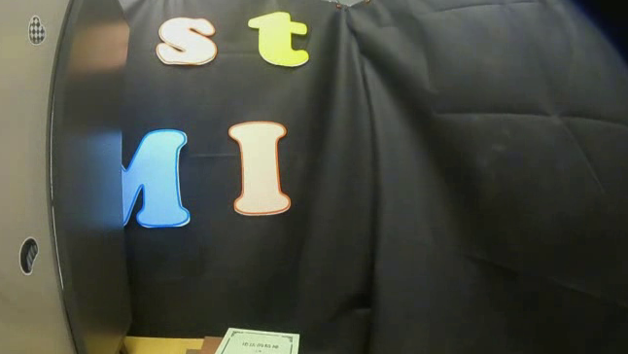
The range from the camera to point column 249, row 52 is 86.5 cm.
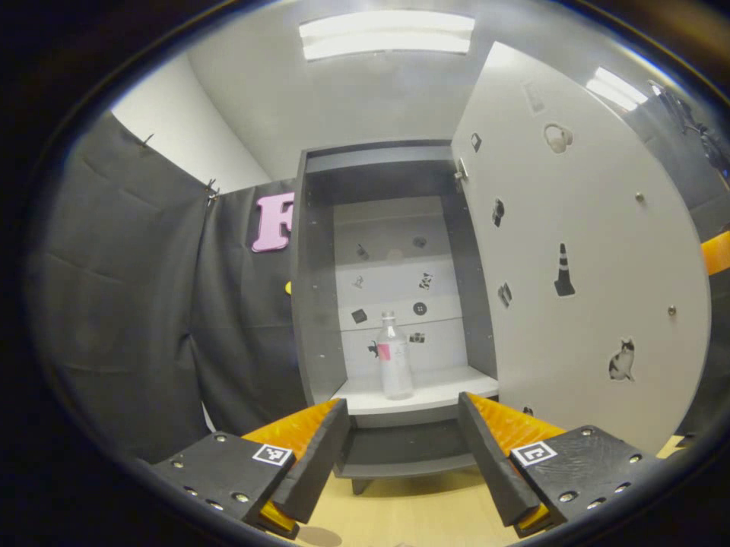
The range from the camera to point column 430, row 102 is 155.8 cm.
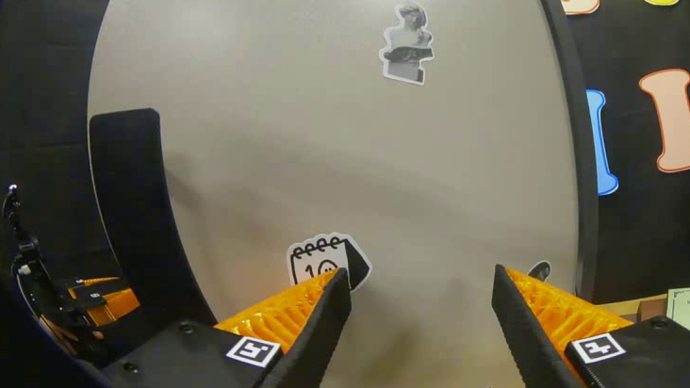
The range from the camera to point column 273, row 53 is 14.2 cm.
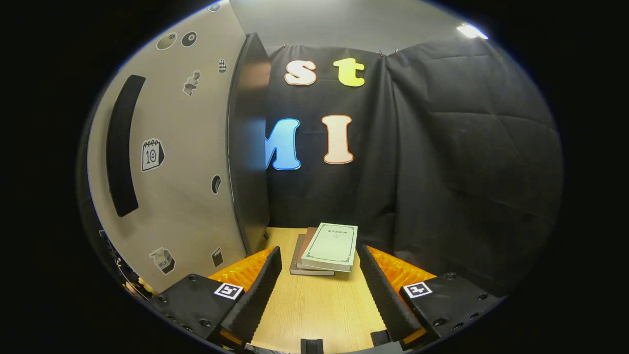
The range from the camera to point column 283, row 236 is 73.1 cm.
